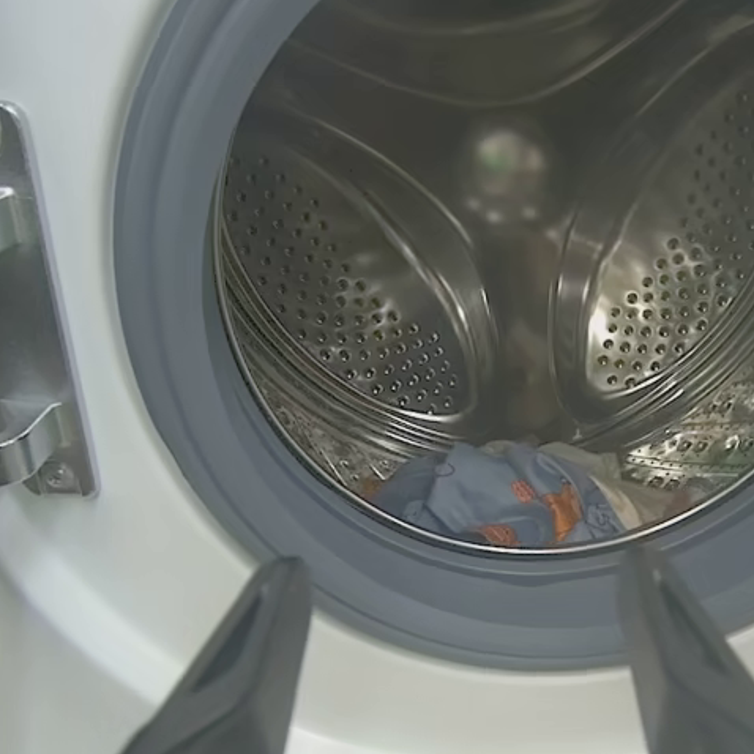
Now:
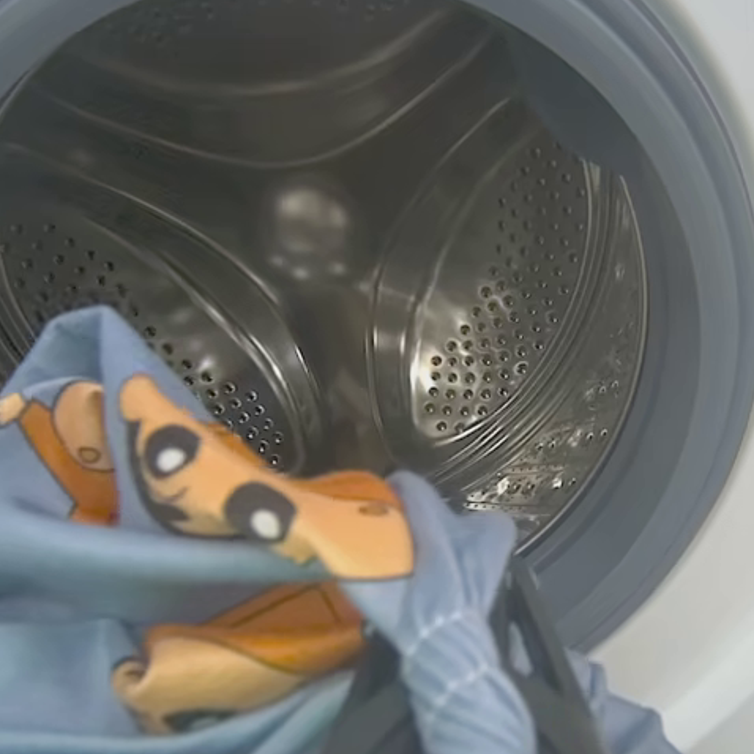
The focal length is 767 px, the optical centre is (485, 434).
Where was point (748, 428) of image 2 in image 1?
out of view
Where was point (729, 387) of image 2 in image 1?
out of view
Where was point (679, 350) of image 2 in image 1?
out of view
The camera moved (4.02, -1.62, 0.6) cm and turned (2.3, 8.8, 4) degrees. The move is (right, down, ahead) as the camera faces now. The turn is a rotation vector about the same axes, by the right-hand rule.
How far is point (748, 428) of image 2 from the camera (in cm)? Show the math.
Match in image 1: out of view, so can't triangulate
Estimated depth ≈ 31.4 cm
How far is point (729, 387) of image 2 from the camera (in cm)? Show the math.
Match in image 1: out of view, so can't triangulate
Estimated depth ≈ 29.4 cm
